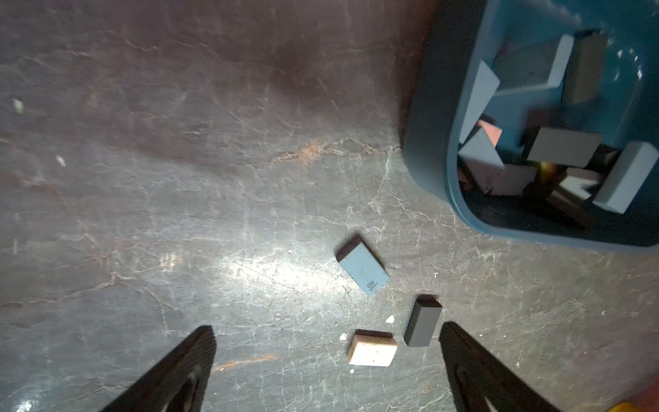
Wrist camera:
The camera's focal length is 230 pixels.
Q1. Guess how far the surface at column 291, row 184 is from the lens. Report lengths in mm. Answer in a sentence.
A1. The distance from the camera to the surface at column 291, row 184 is 166 millimetres.

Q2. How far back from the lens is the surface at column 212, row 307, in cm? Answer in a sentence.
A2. The surface at column 212, row 307 is at a depth of 17.8 centimetres.

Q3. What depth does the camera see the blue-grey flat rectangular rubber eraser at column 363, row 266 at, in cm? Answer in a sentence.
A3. From the viewpoint of this photo, the blue-grey flat rectangular rubber eraser at column 363, row 266 is 18.8 centimetres away.

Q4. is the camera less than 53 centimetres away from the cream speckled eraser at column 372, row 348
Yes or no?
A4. Yes.

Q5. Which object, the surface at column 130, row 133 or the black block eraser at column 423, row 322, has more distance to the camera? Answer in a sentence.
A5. Of the surface at column 130, row 133 and the black block eraser at column 423, row 322, the camera is farther from the black block eraser at column 423, row 322.

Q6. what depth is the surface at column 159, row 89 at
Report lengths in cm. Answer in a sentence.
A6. The surface at column 159, row 89 sits 13.3 centimetres from the camera.

